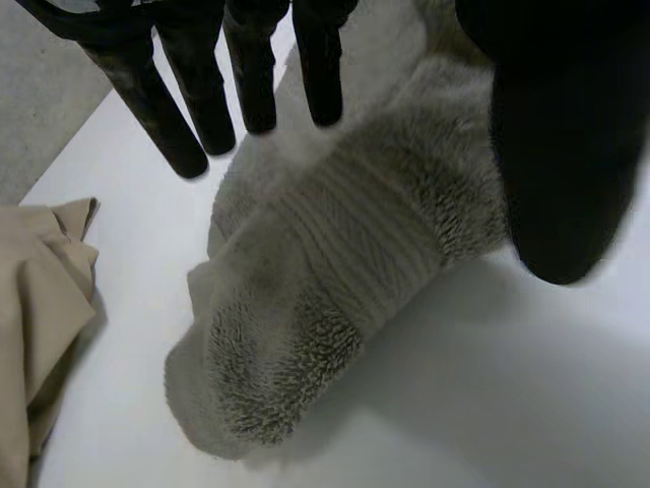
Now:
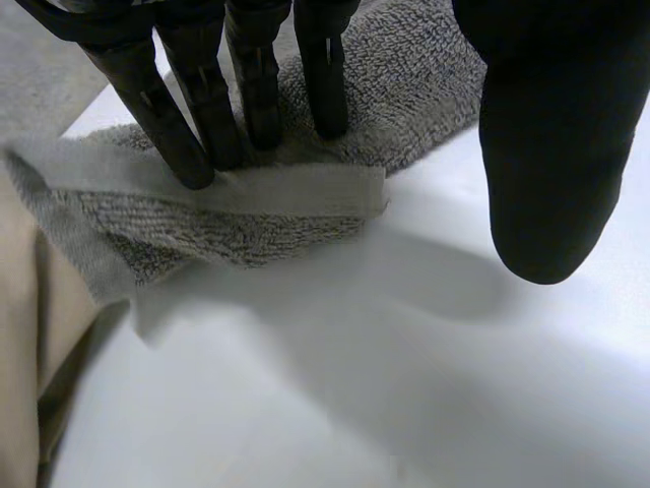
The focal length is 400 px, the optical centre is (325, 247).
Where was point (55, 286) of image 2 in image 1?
[39, 309]
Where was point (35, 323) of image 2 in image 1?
[22, 341]
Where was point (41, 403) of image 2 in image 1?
[32, 405]
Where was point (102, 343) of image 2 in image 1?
[83, 353]
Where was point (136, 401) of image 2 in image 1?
[107, 403]
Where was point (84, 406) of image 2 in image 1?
[68, 407]
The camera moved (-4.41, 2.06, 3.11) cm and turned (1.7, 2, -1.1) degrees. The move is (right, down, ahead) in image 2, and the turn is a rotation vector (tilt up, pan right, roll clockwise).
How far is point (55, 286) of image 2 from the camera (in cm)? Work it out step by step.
Match in image 1: (39, 309)
Lens distortion: small
With the camera's turn undone = (39, 309) rotated by (-1.7, -2, 1.1) degrees = (15, 317)
Disparity in x = 15 - 55 = -40 px
Pixels from centre = 15 - 325 = -310 px
Depth = (focal length * move right - pixels from centre * move ahead) / disparity = (400 * (-4.41) - (-310) * 3.11) / (-40) = (-1764 - (-964.1)) / (-40) = -799.9 / (-40) = 20.0 cm
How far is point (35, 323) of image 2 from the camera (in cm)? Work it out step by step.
Match in image 1: (22, 341)
Lens distortion: small
With the camera's turn undone = (22, 341) rotated by (-1.7, -2, 1.1) degrees = (-5, 350)
Disparity in x = -5 - 35 = -40 px
Pixels from centre = -5 - 325 = -330 px
Depth = (focal length * move right - pixels from centre * move ahead) / disparity = (400 * (-4.41) - (-330) * 3.11) / (-40) = (-1764 - (-1026.3)) / (-40) = -737.7 / (-40) = 18.4 cm
